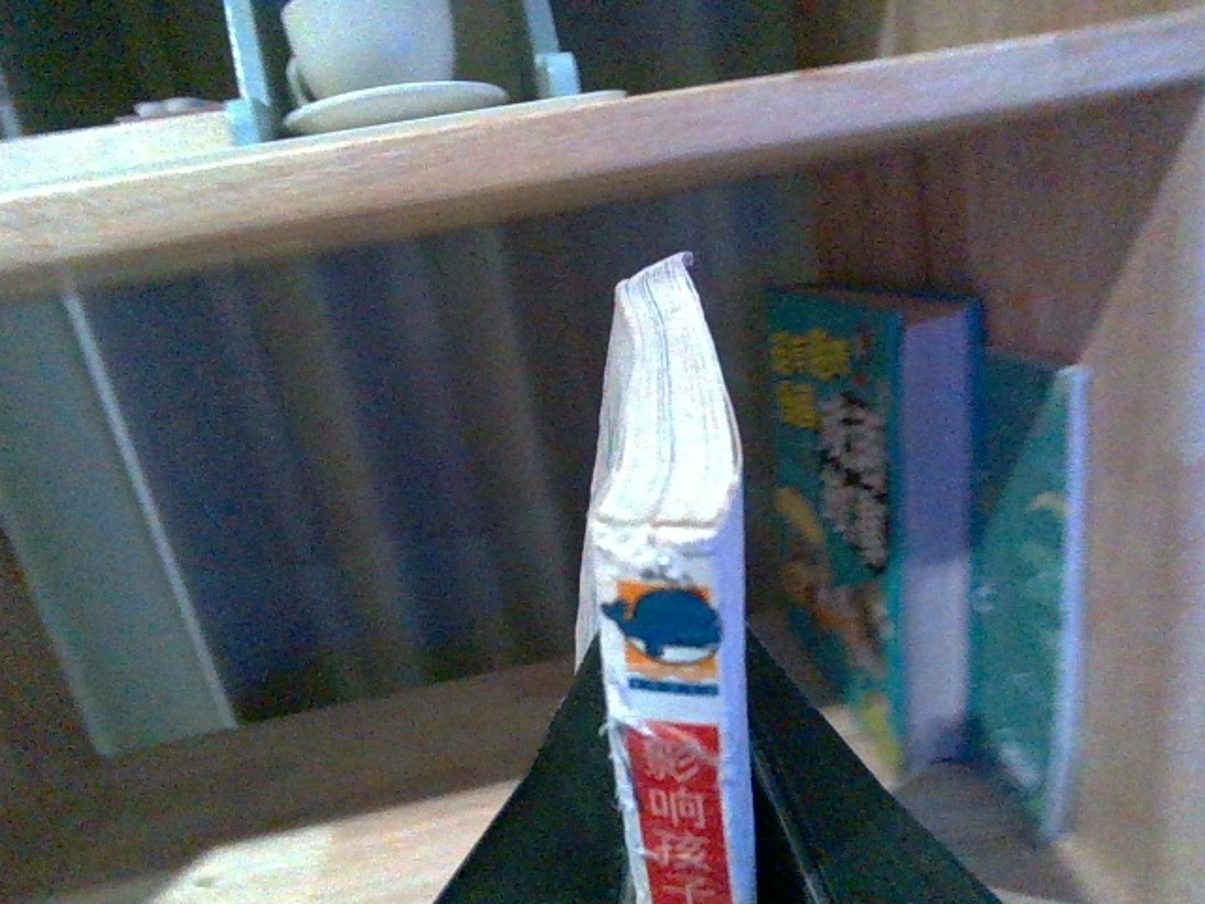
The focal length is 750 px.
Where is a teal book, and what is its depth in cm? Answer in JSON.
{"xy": [1030, 481], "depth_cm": 30.7}
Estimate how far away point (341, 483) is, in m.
0.582
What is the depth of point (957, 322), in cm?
32.0
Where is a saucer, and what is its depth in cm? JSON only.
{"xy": [420, 98], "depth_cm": 21.6}
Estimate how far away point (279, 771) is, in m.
0.511
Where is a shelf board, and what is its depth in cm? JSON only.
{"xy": [294, 196], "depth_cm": 18.5}
